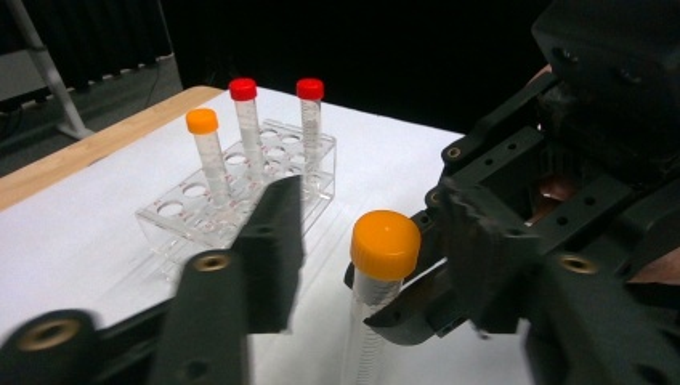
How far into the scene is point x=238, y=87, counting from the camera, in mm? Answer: 270
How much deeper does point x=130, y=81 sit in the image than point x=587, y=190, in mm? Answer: 1974
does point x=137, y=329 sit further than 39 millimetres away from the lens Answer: yep
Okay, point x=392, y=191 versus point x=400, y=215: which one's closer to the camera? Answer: point x=400, y=215
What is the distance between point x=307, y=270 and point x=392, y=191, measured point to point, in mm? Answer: 135
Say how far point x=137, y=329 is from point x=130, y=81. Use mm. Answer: 2461
